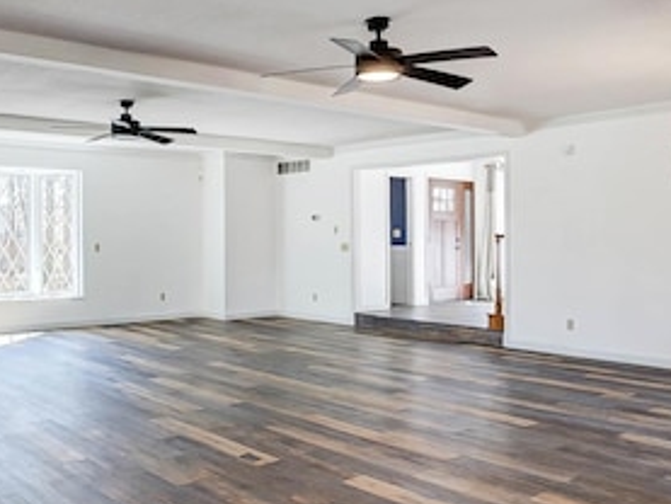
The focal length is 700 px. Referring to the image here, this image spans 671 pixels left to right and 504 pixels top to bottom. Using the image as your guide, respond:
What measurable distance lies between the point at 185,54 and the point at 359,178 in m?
5.48

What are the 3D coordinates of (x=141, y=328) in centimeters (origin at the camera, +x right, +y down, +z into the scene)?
(-273, 106, 944)

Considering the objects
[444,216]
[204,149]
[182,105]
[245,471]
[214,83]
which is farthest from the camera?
[444,216]

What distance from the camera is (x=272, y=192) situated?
1129cm

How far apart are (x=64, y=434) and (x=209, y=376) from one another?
83.3 inches

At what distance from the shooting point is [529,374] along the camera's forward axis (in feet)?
22.9

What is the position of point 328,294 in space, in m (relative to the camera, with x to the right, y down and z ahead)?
(-0.18, 0.63, 10.63)

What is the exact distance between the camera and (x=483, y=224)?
504 inches

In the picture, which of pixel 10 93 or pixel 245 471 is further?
pixel 10 93

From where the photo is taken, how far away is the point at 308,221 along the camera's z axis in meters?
10.9

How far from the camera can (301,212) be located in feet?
36.1

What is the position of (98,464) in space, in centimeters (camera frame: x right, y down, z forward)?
(-136, 121, 382)

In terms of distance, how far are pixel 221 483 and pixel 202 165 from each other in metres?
7.71

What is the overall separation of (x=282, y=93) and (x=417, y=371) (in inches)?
116

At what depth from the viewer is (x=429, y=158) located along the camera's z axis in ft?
30.2

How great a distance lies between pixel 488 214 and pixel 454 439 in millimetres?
8067

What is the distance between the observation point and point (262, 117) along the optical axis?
25.5 feet

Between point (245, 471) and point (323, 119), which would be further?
point (323, 119)

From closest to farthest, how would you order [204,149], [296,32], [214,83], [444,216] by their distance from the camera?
[296,32] → [214,83] → [204,149] → [444,216]

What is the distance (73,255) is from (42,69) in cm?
478

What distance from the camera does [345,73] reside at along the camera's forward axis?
5.80 metres

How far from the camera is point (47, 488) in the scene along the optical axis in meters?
3.41

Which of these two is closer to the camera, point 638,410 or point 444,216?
point 638,410
